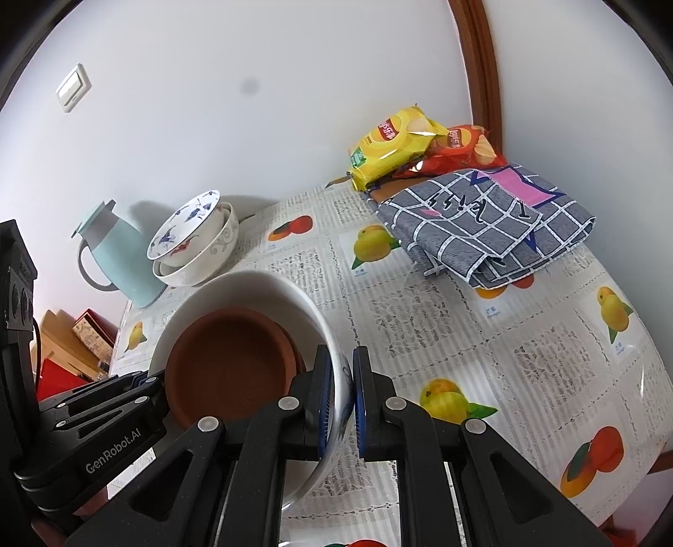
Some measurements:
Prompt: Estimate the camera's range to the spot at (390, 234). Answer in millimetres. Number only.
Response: 352

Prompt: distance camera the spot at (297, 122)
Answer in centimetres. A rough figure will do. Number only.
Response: 42

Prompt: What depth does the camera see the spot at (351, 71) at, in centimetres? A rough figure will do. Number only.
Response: 37

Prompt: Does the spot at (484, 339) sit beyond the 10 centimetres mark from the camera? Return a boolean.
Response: True

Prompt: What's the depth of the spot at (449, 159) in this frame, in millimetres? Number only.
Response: 364

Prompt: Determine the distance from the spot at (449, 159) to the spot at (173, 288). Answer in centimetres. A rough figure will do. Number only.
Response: 57

